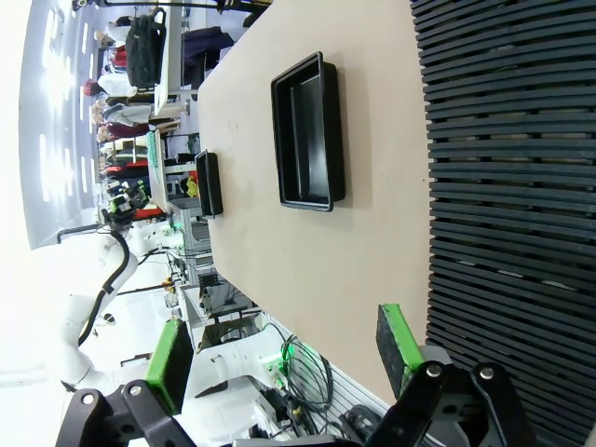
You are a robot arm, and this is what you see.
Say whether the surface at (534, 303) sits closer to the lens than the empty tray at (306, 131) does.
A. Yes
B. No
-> A.
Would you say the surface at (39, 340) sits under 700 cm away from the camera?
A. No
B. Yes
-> B.
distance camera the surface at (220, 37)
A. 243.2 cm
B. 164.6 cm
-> A.
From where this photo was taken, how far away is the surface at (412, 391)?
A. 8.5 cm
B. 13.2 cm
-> A.
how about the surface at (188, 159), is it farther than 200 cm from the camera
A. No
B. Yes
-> B.
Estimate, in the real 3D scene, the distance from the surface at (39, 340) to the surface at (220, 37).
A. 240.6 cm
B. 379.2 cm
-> B.
